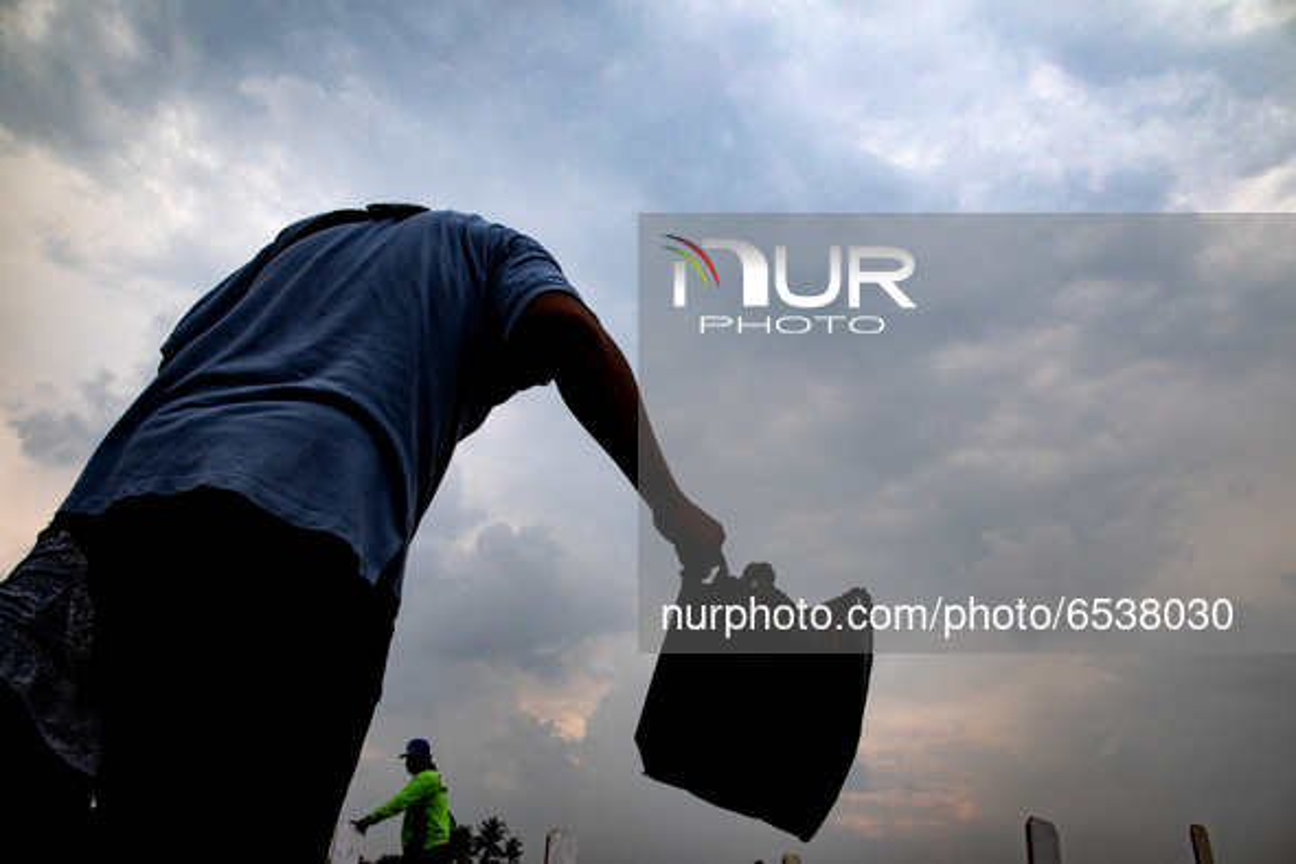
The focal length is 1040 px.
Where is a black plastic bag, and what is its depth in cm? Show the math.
Position in the image: (759, 702)
Edge pixels: (753, 816), (766, 564)
Span in pixels = sqrt((766 - 753)^2 + (816 - 564)^2) = 252 px
Physical span ≈ 45.6 cm
Depth = focal length * physical span / span in pixels = 1040 * 45.6 / 252 = 188.2 cm
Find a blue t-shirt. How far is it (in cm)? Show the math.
Position in the image: (332, 378)
Edge pixels: (64, 509), (551, 259)
Span in pixels = sqrt((551 - 64)^2 + (509 - 259)^2) = 547 px
Physical span ≈ 65.3 cm
Depth = focal length * physical span / span in pixels = 1040 * 65.3 / 547 = 124.2 cm
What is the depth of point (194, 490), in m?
1.065
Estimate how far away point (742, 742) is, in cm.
186.0
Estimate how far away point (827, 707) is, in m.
1.865
